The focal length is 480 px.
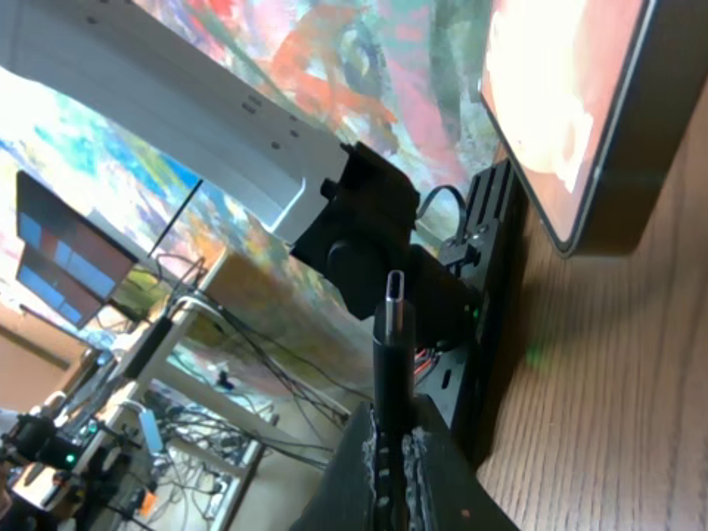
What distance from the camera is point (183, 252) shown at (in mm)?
1706

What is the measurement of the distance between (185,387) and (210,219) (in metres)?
0.502

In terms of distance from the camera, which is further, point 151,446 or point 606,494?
point 151,446

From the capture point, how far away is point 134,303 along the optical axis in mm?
2135

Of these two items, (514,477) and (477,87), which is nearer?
(514,477)

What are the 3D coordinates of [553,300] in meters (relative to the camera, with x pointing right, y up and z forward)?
(0.144, -0.025, 0.336)

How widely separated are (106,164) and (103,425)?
31.58 inches

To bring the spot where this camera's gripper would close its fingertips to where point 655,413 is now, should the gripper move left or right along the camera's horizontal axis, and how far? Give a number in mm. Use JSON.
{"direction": "right", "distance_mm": 147}

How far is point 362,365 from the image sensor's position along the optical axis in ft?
5.961

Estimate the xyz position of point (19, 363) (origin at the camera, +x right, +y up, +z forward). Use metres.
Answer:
(-2.321, -0.683, 3.432)

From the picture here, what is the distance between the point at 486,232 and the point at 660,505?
241 mm

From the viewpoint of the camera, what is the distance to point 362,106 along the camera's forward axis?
96.2cm

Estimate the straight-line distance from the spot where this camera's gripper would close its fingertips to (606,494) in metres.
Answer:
0.194

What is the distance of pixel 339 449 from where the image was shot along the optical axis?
0.241 feet

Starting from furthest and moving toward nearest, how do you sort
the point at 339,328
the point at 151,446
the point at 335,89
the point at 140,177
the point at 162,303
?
the point at 162,303, the point at 339,328, the point at 140,177, the point at 151,446, the point at 335,89

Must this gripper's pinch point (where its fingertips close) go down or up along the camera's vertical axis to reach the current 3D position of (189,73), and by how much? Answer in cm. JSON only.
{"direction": "up", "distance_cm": 14.0}

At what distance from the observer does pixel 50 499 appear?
1.118 m

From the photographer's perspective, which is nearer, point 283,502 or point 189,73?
point 189,73

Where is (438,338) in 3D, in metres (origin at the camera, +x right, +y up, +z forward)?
(0.061, -0.052, 0.343)

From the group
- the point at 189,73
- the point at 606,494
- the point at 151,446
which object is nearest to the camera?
the point at 606,494

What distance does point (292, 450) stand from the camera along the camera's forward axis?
1.514 metres

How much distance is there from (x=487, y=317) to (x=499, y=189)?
0.151m

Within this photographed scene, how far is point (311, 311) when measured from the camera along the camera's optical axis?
165.2 centimetres

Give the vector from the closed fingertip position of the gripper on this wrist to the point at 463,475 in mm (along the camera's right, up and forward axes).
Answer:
(10, 6, -31)

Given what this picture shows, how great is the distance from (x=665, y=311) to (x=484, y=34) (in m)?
0.636

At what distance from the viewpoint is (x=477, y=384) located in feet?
1.065

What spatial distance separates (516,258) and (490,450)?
0.166 meters
